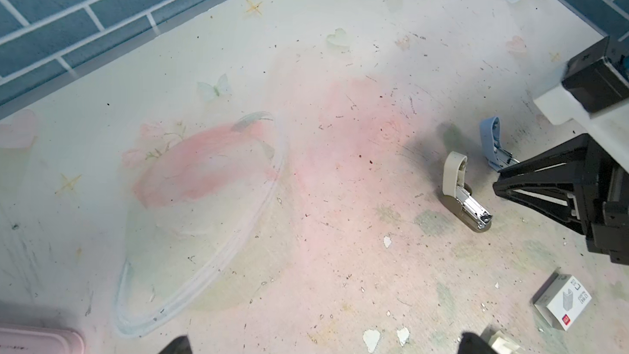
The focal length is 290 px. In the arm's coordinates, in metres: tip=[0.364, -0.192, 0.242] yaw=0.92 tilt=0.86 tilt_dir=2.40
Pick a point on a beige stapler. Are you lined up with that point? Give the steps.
Beige stapler: pixel (457, 188)
Going straight down, the gripper lands at: (296, 319)
Error right in the image ≈ 0.187 m
Error up in the image ≈ 0.132 m
Image right, in the arm's axes = (cos(yaw), sin(yaw)) = (cos(0.92), sin(0.92)) = (0.606, 0.796)
Image up, in the arm's axes = (-sin(yaw), cos(yaw)) = (-0.796, 0.606)
Move = error right × image right + error up × image up = 0.187 × (0.606, 0.796) + 0.132 × (-0.796, 0.606) = (0.008, 0.229) m
Target = tip + move = (0.364, -0.192) + (0.008, 0.229) = (0.372, 0.037) m
Distance to move = √(0.008² + 0.229²) = 0.229 m
Lined up (within 0.02 m)? 0.229 ≥ 0.02, so no
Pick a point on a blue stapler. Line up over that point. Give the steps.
Blue stapler: pixel (492, 138)
Going straight down, the gripper lands at: (296, 319)
Error right in the image ≈ 0.235 m
Error up in the image ≈ 0.190 m
Image right, in the arm's axes = (cos(yaw), sin(yaw)) = (cos(0.92), sin(0.92)) = (0.606, 0.796)
Image up, in the arm's axes = (-sin(yaw), cos(yaw)) = (-0.796, 0.606)
Move = error right × image right + error up × image up = 0.235 × (0.606, 0.796) + 0.190 × (-0.796, 0.606) = (-0.009, 0.302) m
Target = tip + move = (0.364, -0.192) + (-0.009, 0.302) = (0.355, 0.110) m
Distance to move = √((-0.009)² + 0.302²) = 0.302 m
Lined up already (within 0.02 m)? 0.302 ≥ 0.02, so no
